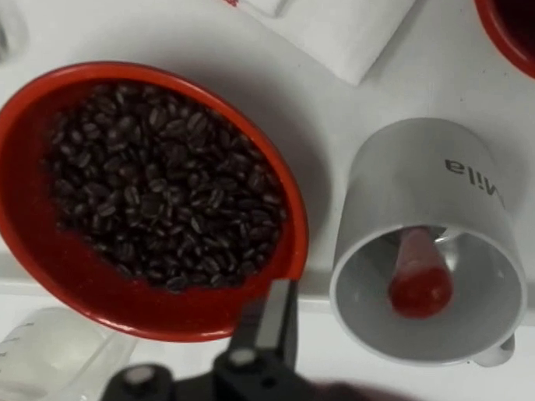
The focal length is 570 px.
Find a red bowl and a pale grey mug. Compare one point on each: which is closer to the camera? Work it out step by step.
Red bowl: pixel (18, 188), depth: about 29.7 cm
Pale grey mug: pixel (420, 167), depth: about 25.1 cm
Comparison: 25.1 < 29.7
Closer: pale grey mug
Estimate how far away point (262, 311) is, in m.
0.141
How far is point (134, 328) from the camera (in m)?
0.326
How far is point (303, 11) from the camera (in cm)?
26.6
